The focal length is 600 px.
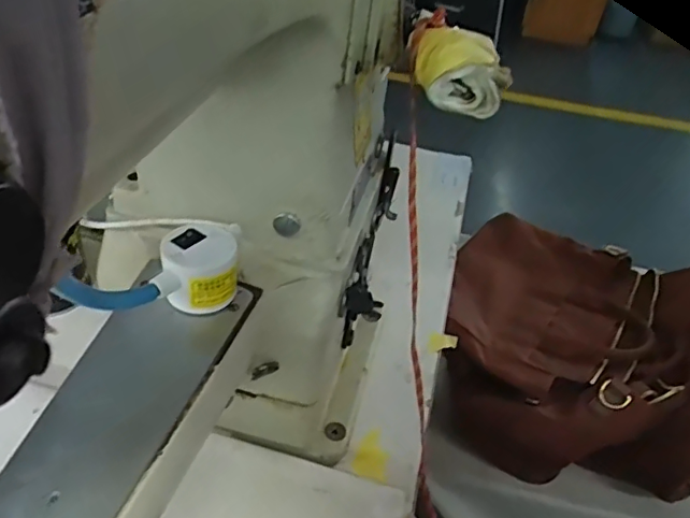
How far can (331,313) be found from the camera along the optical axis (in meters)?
0.347

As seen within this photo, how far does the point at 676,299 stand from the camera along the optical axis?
0.743m

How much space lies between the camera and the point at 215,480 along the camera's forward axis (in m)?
0.362

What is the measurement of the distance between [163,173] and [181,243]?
0.057 meters

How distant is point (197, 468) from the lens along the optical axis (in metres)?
0.365

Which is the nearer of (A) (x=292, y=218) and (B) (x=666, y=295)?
(A) (x=292, y=218)

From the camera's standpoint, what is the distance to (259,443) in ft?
1.331

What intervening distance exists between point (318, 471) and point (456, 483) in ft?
1.032

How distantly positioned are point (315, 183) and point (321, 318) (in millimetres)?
80

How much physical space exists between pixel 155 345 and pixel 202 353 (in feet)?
0.073

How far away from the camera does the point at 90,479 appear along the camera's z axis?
0.227 m

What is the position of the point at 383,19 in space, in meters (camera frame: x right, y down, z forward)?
(0.019, -0.116, 0.291)

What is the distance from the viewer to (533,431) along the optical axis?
2.031 ft

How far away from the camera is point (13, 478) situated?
22.4 centimetres

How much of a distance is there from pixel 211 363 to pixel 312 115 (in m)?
0.126

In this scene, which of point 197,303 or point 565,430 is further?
point 565,430

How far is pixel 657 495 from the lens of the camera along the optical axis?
61.1 centimetres

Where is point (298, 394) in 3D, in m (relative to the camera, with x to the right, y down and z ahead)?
(-0.029, 0.085, 0.375)

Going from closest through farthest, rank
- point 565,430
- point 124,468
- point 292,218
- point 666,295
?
point 124,468, point 292,218, point 565,430, point 666,295

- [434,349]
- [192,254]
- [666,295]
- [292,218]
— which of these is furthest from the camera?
[666,295]

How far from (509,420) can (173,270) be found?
46.4 cm

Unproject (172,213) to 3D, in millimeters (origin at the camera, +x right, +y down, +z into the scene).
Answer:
(-96, -25, 335)

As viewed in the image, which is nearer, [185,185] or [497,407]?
[185,185]
